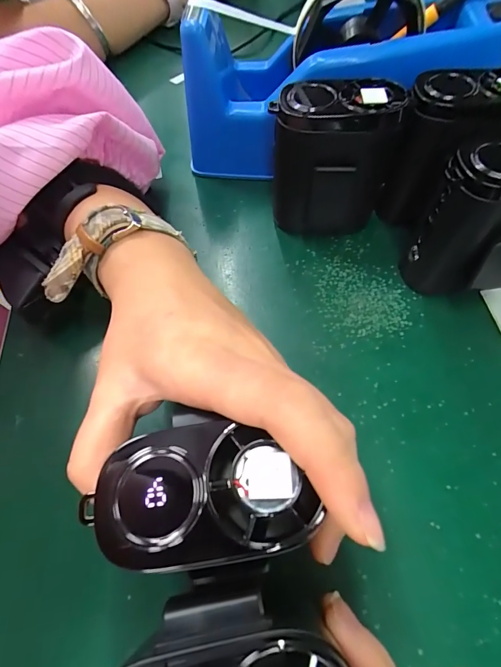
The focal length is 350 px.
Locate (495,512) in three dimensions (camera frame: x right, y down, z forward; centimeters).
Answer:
(11.5, 8.4, 16.5)

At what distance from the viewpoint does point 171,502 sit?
97 mm

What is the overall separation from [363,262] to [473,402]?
0.346 feet

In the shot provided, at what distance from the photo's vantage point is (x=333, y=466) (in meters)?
0.087

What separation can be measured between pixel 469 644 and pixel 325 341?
145mm

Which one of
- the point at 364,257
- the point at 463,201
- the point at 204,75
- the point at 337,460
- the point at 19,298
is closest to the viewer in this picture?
the point at 337,460

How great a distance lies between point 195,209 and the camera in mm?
267

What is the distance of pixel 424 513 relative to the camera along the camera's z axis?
166mm

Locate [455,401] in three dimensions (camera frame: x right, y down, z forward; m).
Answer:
(0.110, 0.037, 0.190)

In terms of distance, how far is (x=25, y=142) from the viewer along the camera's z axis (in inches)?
6.60

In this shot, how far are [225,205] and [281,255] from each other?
62 mm

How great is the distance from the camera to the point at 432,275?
0.210m

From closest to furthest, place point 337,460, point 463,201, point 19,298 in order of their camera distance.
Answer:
point 337,460
point 463,201
point 19,298

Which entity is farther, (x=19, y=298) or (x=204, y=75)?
(x=204, y=75)

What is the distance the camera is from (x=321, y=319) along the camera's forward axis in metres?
0.216

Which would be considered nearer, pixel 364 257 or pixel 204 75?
pixel 364 257

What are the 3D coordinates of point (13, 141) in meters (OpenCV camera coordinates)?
(-0.111, -0.090, 0.166)

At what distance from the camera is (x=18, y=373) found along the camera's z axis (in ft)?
0.703

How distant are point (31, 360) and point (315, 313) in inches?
6.90

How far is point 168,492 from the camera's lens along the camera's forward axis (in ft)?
0.324

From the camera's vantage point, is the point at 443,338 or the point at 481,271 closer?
the point at 481,271

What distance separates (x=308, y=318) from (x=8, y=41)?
21.4 centimetres

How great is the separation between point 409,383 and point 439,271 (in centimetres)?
6.8
